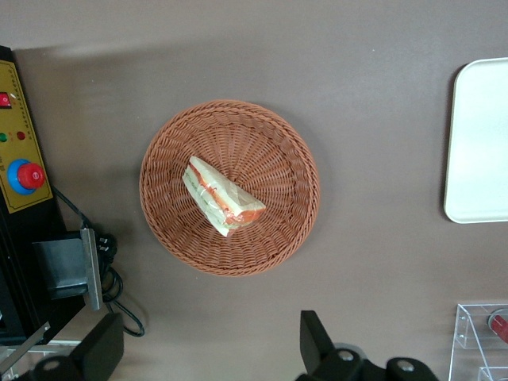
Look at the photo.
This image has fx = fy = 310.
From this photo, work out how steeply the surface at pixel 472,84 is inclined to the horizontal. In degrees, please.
1 deg
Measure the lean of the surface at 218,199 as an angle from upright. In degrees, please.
49 deg
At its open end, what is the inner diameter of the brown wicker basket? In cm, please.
27.4 centimetres
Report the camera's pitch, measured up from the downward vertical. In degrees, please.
15 deg
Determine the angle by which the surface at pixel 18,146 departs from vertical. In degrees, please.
3 deg
